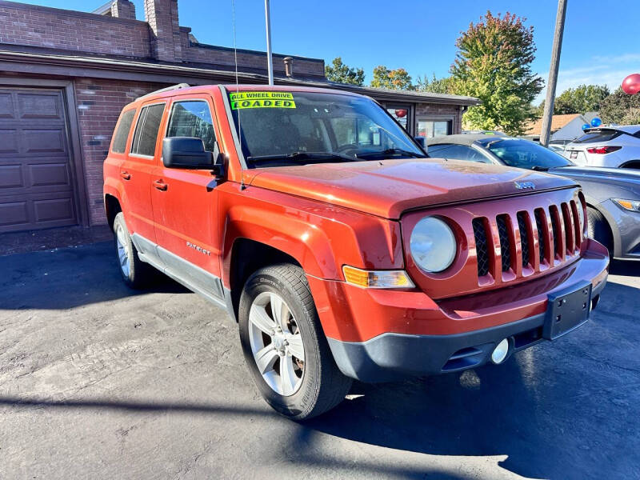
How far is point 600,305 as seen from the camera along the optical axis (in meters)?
4.18

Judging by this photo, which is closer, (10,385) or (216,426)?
(216,426)

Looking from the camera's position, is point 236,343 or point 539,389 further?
point 236,343

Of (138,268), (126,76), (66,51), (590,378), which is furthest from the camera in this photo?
(66,51)

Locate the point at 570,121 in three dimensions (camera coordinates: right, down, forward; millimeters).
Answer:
(39891, -18956, 69938)

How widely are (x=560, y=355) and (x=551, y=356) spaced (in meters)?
0.07

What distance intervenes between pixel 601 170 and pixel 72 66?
8.25 m

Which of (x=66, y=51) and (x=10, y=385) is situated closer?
(x=10, y=385)

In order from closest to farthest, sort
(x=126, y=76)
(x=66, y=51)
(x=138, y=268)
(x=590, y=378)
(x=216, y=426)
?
(x=216, y=426)
(x=590, y=378)
(x=138, y=268)
(x=126, y=76)
(x=66, y=51)

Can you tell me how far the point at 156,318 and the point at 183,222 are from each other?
49.2 inches

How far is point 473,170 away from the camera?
8.50ft

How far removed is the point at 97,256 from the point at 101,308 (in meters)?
2.47

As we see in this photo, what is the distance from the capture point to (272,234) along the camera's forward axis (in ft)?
7.52

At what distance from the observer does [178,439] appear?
7.67 feet

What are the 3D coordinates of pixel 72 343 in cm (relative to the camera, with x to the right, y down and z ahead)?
(-198, 83, 351)

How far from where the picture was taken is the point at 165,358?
3254mm

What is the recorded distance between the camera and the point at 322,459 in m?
2.18

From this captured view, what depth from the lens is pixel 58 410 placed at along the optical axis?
2613 mm

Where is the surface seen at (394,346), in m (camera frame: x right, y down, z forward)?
(0.32, 0.45, 1.86)

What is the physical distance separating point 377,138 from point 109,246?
18.0 feet

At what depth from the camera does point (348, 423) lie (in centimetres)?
246

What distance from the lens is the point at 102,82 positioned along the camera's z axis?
26.7 feet

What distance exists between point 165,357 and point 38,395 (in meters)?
0.81
